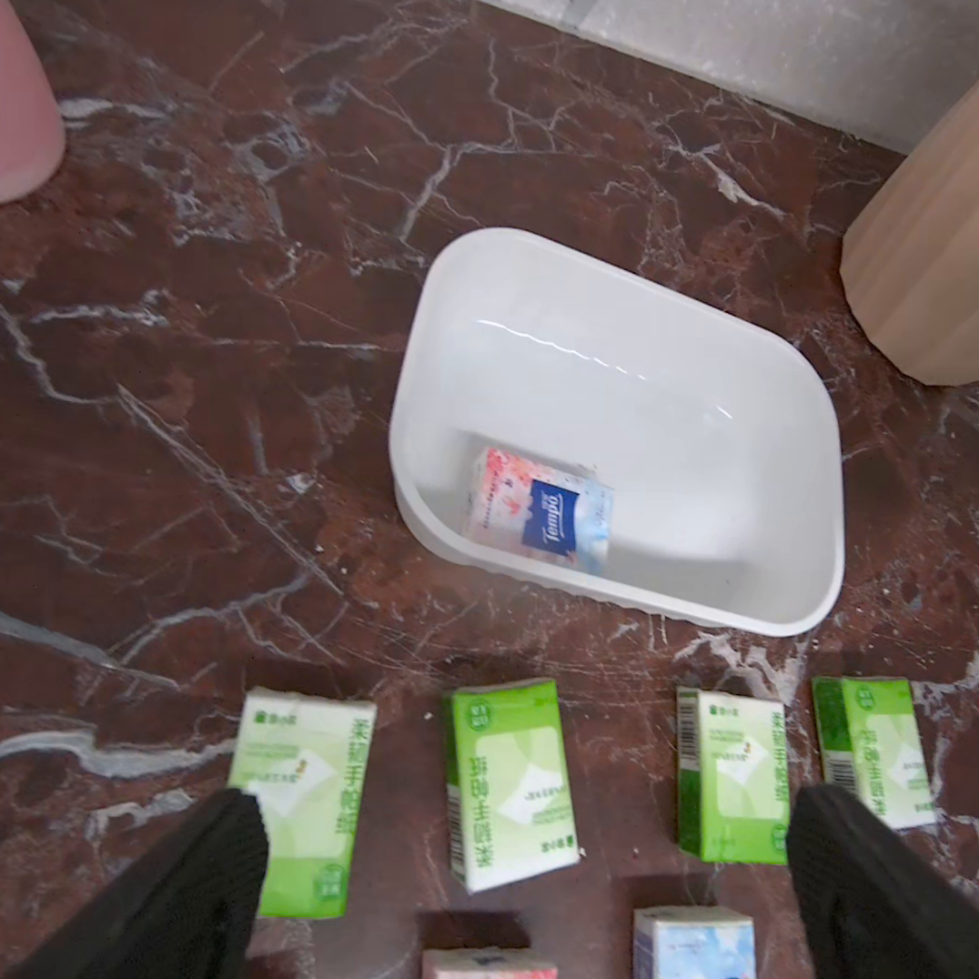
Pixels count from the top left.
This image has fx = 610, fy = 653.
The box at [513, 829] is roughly 53 millimetres across.
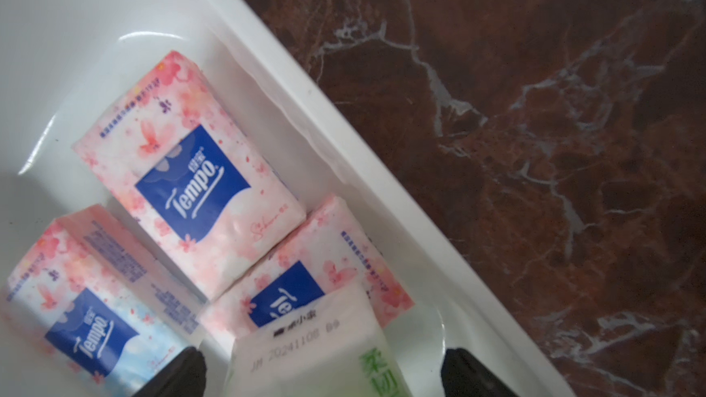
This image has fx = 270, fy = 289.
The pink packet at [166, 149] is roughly 50 millimetres across.
